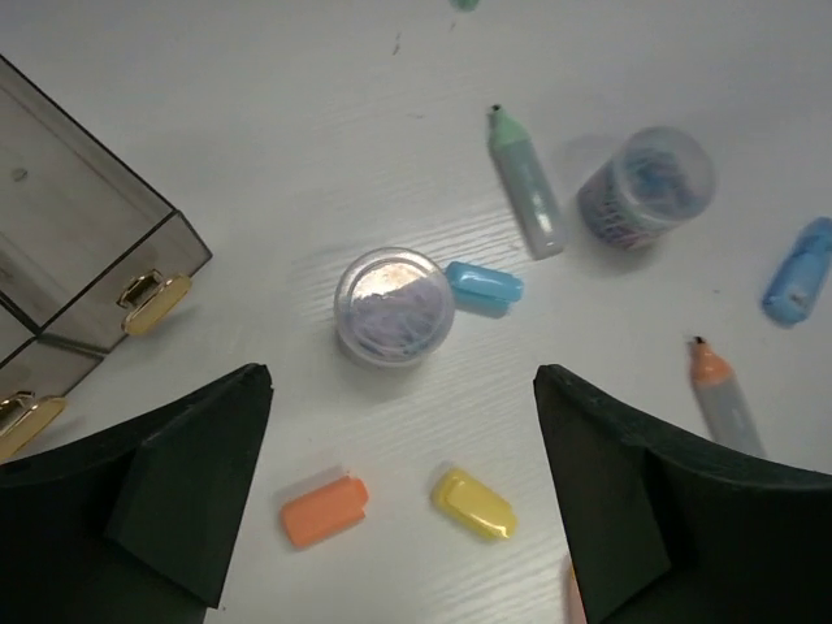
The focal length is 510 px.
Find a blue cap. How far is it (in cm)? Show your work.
Pixel: (484, 287)
Edges: (475, 314), (487, 268)
Apparent size = sqrt((487 - 475)^2 + (314 - 268)^2) = 48 px
Real size ≈ 2.9 cm
Depth = focal length * real size / apparent size = 510 * 2.9 / 48 = 30.8 cm
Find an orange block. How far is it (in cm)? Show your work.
Pixel: (324, 510)
Edges: (283, 531), (367, 492)
Apparent size = sqrt((367 - 283)^2 + (531 - 492)^2) = 93 px
Real size ≈ 4.6 cm
Depth = focal length * real size / apparent size = 510 * 4.6 / 93 = 25.2 cm
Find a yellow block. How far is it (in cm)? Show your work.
Pixel: (473, 503)
Edges: (437, 481), (514, 532)
Apparent size = sqrt((514 - 437)^2 + (532 - 481)^2) = 92 px
Real size ≈ 4.9 cm
Depth = focal length * real size / apparent size = 510 * 4.9 / 92 = 27.2 cm
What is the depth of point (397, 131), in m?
0.324
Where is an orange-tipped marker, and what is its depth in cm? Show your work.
Pixel: (722, 390)
Edges: (699, 409), (741, 392)
Apparent size = sqrt((741 - 699)^2 + (409 - 392)^2) = 45 px
Real size ≈ 2.8 cm
Depth = focal length * real size / apparent size = 510 * 2.8 / 45 = 31.7 cm
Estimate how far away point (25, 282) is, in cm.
27.4
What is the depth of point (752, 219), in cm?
35.0
